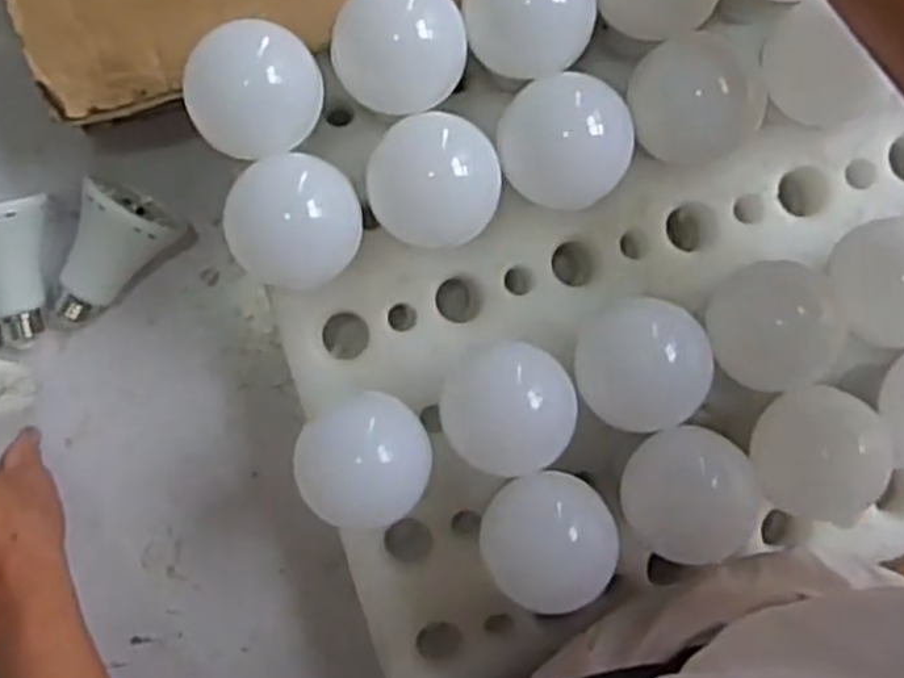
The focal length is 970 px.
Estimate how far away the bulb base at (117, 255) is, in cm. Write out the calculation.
Endpoints: (109, 182), (75, 324)
Physical size ≈ 8.7 cm
Size in pixels = sqrt((109 - 75)^2 + (324 - 182)^2) = 146 px
Depth = focal length * physical size / size in pixels = 970 * 8.7 / 146 = 57.8 cm
